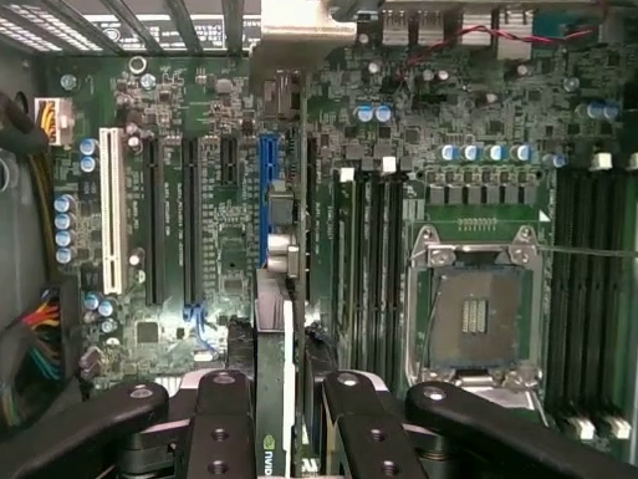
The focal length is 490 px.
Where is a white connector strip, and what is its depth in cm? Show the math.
Position in the image: (112, 138)
Opposite edges: (111, 128), (115, 293)
Span in the image = sqrt((115 - 111)^2 + (293 - 128)^2) = 165 px
True span ≈ 8.5 cm
Distance = focal length * true span / span in the image = 490 * 8.5 / 165 = 25.2 cm
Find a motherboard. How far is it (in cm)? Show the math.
Position in the image: (438, 167)
Opposite edges: (56, 233), (627, 240)
Span in the image = sqrt((627 - 56)^2 + (240 - 233)^2) = 571 px
True span ≈ 31.4 cm
Distance = focal length * true span / span in the image = 490 * 31.4 / 571 = 26.9 cm
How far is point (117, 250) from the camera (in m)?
0.252
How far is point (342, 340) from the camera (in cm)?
27.0
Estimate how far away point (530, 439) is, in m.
0.083
